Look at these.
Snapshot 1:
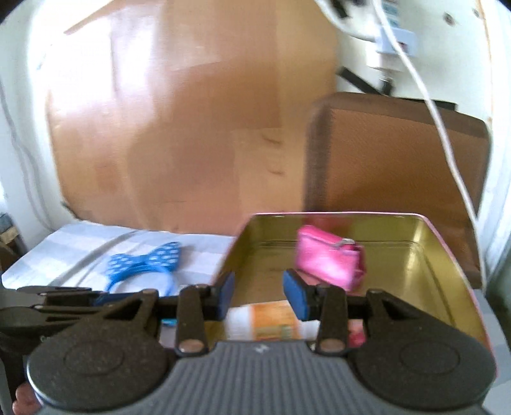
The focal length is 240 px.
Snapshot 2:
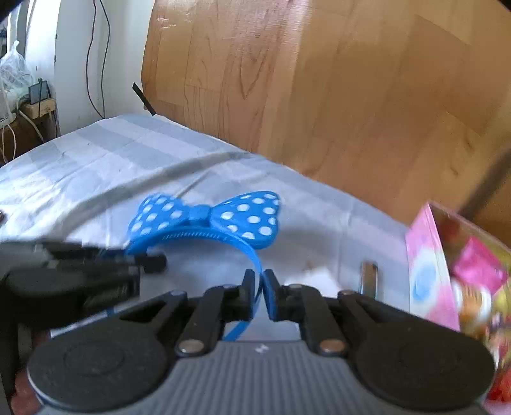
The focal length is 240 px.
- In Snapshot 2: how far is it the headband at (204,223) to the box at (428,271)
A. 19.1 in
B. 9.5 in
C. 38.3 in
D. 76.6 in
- B
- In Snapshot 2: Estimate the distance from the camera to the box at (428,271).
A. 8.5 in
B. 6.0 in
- A
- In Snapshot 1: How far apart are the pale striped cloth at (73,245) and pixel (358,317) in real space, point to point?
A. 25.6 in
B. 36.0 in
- A
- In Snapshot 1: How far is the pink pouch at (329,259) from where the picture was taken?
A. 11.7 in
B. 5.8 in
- A
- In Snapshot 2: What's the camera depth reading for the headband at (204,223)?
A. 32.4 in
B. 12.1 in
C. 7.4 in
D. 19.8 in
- C
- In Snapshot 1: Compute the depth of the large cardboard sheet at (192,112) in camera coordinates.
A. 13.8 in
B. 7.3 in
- A
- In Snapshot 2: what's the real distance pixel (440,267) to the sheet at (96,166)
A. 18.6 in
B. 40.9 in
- A
